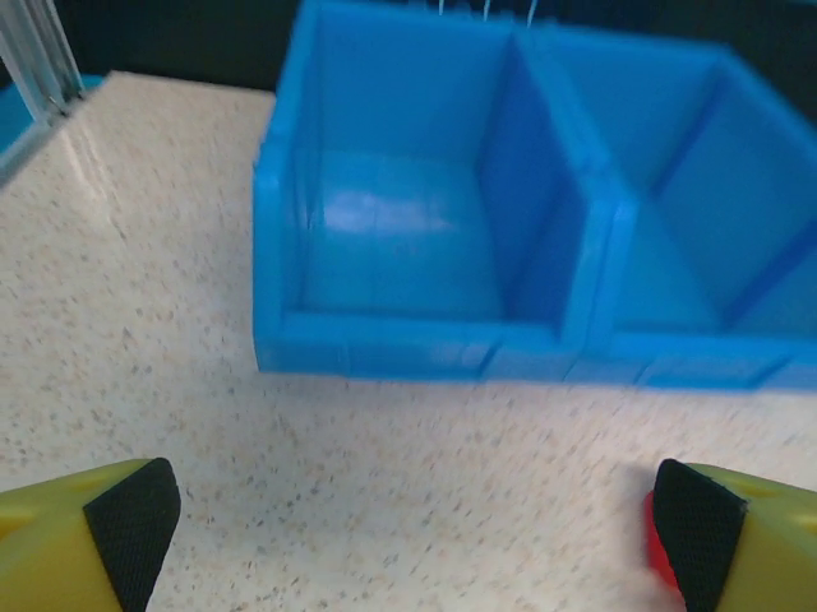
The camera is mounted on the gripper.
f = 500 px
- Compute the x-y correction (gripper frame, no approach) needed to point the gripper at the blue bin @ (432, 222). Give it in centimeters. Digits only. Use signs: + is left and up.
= [-1.1, -3.7]
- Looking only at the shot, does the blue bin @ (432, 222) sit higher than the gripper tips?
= yes
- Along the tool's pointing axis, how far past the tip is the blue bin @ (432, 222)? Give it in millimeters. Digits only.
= 281
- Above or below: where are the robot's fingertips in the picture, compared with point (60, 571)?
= above
